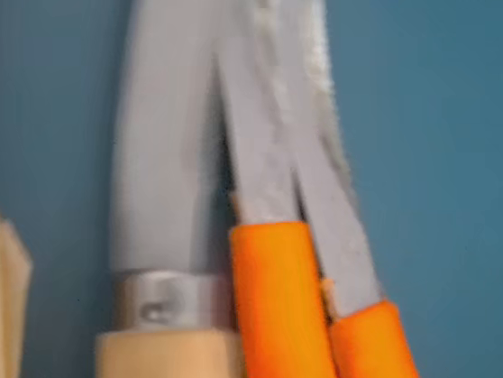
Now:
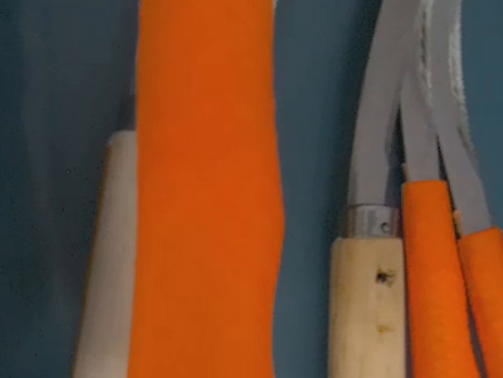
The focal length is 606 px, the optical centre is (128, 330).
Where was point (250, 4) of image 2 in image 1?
moved
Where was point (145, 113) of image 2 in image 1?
moved
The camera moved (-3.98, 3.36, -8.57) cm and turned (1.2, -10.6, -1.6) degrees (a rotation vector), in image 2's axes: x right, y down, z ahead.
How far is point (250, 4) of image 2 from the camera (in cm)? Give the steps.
Same point in image 1: it moved, so can't triangulate
Depth by eye: about 10.2 cm
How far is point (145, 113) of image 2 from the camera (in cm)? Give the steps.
Same point in image 1: it moved, so can't triangulate
Depth by eye: about 10.6 cm
